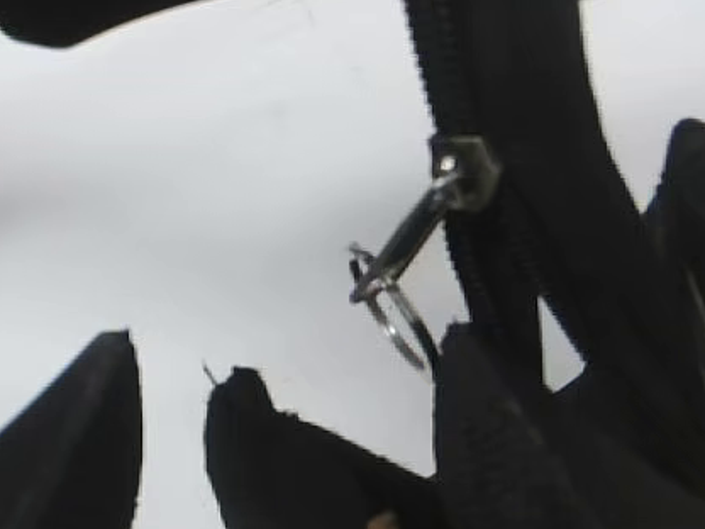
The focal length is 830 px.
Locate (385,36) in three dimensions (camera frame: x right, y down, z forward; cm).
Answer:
(1.8, -12.3, 44.6)

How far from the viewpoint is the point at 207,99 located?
1.503ft

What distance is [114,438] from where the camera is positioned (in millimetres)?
102

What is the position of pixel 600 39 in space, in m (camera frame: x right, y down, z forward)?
(0.120, -0.109, 0.408)

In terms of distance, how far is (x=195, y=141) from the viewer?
0.444 meters

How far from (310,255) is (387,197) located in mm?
46

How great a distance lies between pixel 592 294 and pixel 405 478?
45 millimetres

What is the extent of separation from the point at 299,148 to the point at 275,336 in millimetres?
105

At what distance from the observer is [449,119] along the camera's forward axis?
11.0 centimetres

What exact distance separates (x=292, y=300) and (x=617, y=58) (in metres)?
0.192

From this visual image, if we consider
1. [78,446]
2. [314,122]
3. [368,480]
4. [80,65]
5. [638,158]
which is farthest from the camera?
[80,65]

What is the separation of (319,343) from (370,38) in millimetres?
180

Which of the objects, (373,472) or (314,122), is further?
(314,122)

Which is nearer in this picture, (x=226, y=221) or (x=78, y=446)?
(x=78, y=446)

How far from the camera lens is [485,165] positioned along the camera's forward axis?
0.365 feet

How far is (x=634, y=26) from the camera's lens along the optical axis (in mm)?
407

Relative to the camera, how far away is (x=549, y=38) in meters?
0.104

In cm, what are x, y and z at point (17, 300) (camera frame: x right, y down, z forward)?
(-17.2, 1.9, 42.0)

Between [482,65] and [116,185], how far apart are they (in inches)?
14.50

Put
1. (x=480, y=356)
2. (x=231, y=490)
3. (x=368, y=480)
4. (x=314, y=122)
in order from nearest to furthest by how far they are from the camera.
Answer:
(x=480, y=356) < (x=368, y=480) < (x=231, y=490) < (x=314, y=122)

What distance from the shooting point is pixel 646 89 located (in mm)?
388

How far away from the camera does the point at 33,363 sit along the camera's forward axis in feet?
1.306

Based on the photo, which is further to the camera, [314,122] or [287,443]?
[314,122]
